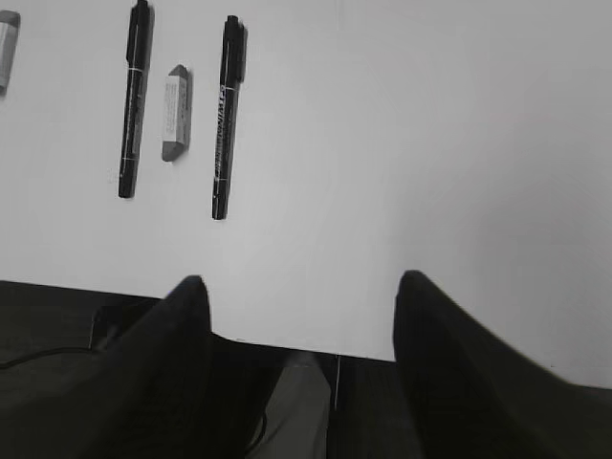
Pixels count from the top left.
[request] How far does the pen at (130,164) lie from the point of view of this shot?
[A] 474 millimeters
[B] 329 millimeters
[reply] [B] 329 millimeters
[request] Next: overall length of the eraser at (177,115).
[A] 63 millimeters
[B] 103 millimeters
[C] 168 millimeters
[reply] [A] 63 millimeters
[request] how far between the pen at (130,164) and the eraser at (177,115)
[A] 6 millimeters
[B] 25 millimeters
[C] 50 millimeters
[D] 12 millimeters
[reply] [C] 50 millimeters
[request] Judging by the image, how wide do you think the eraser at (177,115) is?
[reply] 18 millimeters
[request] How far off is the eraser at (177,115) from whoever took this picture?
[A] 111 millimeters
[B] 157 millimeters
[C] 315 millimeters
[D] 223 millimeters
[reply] [C] 315 millimeters
